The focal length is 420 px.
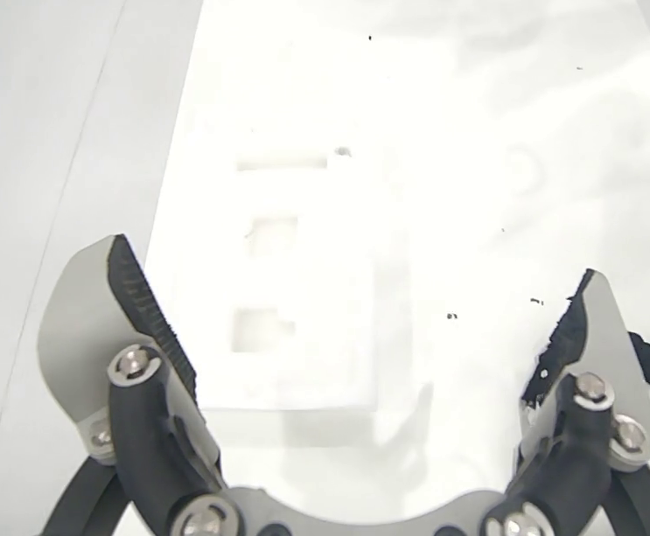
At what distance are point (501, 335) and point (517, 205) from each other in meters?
0.14

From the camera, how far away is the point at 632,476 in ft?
0.24

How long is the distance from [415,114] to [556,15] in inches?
9.91

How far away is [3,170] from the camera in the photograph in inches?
52.49

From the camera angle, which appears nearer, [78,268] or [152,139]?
[78,268]

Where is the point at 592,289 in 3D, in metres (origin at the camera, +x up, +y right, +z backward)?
(-0.006, 0.069, -0.101)

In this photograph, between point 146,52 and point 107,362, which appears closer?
point 107,362

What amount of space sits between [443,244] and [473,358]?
11.3 cm

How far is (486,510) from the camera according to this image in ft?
0.20

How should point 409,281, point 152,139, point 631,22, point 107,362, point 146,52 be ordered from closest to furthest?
point 107,362 < point 409,281 < point 631,22 < point 152,139 < point 146,52

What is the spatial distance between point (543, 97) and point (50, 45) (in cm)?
173.9

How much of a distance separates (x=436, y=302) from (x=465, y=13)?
402 mm

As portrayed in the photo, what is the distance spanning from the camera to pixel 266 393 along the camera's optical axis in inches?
13.88

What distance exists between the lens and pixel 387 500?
33.3 centimetres

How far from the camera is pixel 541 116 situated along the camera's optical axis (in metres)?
0.45

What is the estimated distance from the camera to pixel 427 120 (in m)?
0.47

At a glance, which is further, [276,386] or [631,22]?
[631,22]

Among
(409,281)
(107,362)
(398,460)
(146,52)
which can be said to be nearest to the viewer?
(107,362)

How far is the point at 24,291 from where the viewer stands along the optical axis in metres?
1.17

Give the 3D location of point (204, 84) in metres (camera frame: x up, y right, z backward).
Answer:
(0.230, -0.151, -0.526)

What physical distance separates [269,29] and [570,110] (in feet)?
1.31

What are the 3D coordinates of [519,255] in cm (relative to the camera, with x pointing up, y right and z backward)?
(1.2, 18.9, -39.2)

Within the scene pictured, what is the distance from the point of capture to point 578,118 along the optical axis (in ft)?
1.44
